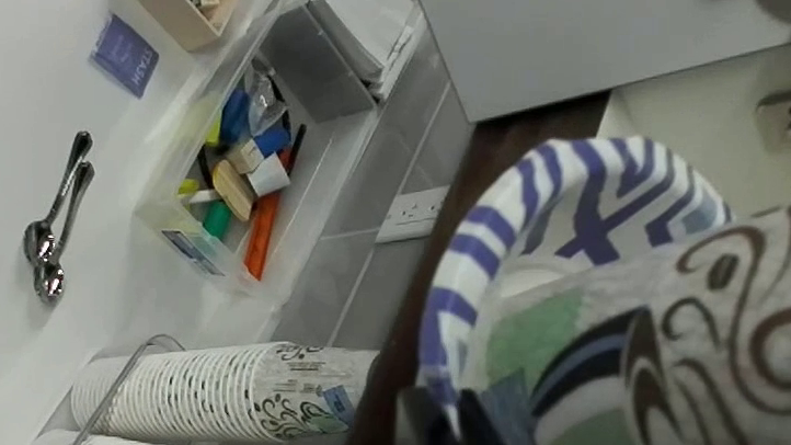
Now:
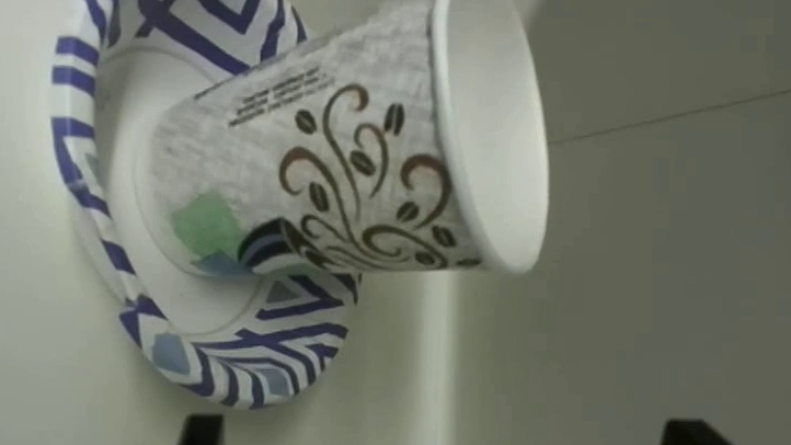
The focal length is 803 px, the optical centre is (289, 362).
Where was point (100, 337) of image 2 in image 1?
out of view
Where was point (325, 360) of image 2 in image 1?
out of view
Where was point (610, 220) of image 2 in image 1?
out of view
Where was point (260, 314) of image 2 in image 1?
out of view
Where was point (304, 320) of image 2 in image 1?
out of view
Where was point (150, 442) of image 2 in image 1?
out of view
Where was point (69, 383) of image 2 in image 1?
out of view
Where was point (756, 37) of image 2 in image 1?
out of view
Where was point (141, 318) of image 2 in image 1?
out of view
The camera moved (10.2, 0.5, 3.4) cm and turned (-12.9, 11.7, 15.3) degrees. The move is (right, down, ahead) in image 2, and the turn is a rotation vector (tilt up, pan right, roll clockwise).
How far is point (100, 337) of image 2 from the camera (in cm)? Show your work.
In image 1: out of view, so can't triangulate
Depth by eye ≈ 24.7 cm
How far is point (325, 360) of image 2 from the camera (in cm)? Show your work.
In image 1: out of view, so can't triangulate
Depth by eye ≈ 29.4 cm
